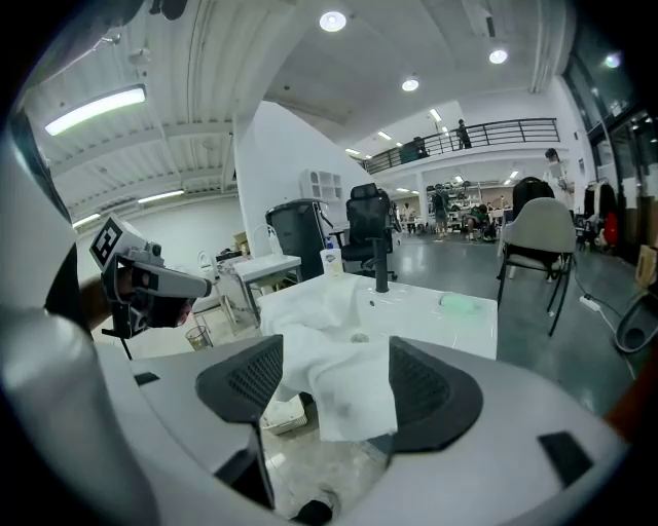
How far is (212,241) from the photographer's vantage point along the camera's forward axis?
427.1 centimetres

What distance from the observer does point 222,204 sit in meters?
4.366

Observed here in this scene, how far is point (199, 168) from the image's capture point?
104.90 inches

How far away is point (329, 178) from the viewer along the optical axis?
3229 mm

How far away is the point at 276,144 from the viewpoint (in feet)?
8.146

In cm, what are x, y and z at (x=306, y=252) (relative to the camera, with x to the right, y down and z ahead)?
(-26.8, -10.8, 170.4)

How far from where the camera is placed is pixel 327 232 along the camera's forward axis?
188.5 centimetres

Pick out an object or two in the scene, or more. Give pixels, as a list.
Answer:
- towels [345,379]

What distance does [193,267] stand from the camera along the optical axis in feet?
12.871

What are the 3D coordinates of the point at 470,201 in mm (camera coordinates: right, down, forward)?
(4604, -1988, 3902)

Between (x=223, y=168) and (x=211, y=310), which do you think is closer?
(x=211, y=310)

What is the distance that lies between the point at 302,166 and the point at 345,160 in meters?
1.543

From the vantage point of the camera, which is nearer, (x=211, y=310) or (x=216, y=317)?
(x=211, y=310)

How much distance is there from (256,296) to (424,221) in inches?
230.08

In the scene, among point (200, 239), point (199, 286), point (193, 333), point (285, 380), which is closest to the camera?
point (199, 286)

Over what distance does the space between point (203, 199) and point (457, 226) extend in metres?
8.197

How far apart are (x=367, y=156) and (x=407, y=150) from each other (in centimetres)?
182.8

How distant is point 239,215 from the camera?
4767 mm
